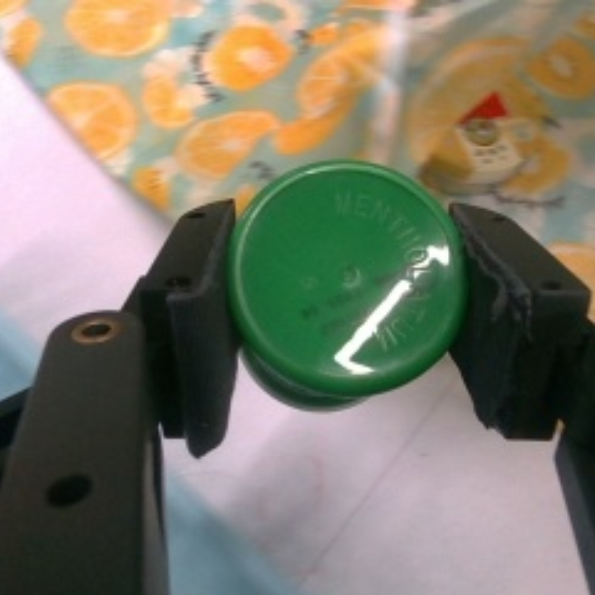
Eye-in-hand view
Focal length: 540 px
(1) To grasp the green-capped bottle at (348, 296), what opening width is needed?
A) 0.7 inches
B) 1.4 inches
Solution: B
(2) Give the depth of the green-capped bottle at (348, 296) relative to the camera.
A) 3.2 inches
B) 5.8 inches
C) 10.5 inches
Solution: A
